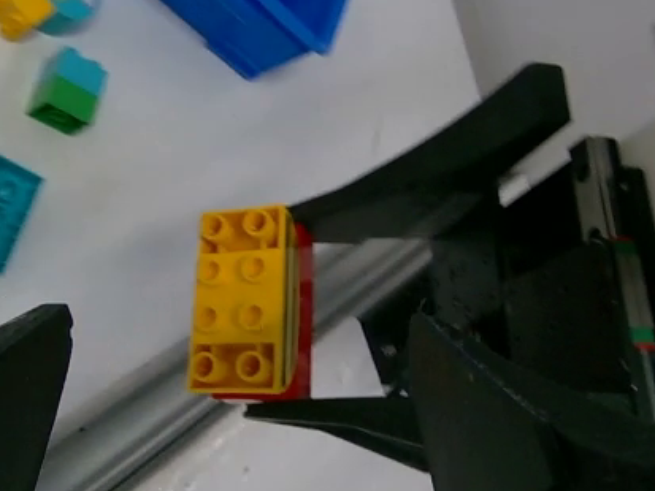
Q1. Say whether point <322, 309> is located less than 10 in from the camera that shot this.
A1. No.

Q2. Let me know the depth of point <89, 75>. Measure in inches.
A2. Depth: 14.6 in.

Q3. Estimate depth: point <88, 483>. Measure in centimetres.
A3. Its depth is about 38.3 cm.

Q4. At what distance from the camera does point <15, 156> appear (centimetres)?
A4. About 36.2 cm from the camera.

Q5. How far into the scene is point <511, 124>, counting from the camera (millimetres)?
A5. About 188 mm.

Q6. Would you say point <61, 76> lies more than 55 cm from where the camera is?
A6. No.

